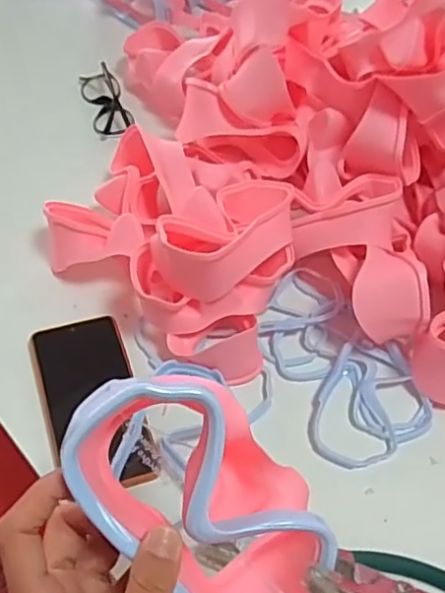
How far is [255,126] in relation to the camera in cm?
63.9

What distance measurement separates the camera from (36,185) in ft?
2.40

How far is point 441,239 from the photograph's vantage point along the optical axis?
594 millimetres

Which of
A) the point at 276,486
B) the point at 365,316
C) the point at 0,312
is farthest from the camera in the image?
the point at 0,312

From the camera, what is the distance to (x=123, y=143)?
2.162 feet

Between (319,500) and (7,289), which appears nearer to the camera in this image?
(319,500)

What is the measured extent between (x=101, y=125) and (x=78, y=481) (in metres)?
0.59

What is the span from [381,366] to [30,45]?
71.0 cm

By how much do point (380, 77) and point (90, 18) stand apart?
54.9 cm

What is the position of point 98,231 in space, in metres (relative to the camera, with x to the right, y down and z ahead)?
(-0.116, -0.060, 0.586)

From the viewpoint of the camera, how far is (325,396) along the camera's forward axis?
1.749ft

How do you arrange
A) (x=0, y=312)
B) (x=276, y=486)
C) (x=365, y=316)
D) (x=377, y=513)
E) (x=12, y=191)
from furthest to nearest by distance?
(x=12, y=191) > (x=0, y=312) > (x=365, y=316) > (x=377, y=513) > (x=276, y=486)

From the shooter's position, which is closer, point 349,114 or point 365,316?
point 365,316

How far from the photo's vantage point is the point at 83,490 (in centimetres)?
26.0

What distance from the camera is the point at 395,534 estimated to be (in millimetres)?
468

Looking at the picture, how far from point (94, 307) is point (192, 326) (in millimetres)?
116

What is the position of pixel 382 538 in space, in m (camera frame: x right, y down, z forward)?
(0.123, 0.186, 0.462)

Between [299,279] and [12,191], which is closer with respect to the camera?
[299,279]

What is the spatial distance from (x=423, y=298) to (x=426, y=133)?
0.19 metres

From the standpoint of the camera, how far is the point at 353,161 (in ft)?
2.06

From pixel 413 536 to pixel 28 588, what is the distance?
13.01 inches

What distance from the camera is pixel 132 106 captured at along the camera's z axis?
80.2 cm

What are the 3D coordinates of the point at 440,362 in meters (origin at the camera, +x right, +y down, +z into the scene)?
(0.177, 0.055, 0.503)
